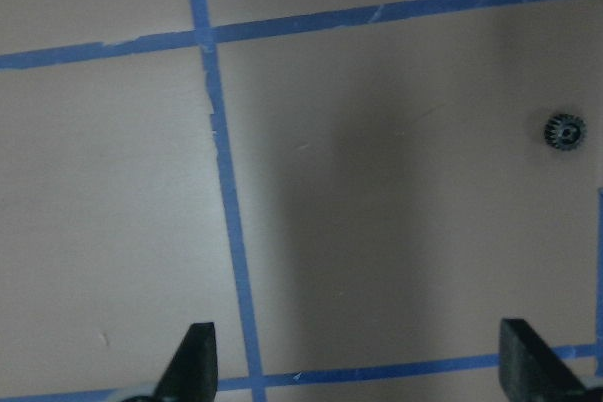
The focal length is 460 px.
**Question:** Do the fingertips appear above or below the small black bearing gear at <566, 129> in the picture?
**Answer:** Below.

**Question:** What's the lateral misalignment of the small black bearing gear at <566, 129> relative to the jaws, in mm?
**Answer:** Right: 139 mm.

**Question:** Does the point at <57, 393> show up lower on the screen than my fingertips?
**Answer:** Yes.

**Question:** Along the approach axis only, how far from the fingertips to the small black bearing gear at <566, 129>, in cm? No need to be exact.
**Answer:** About 13 cm.

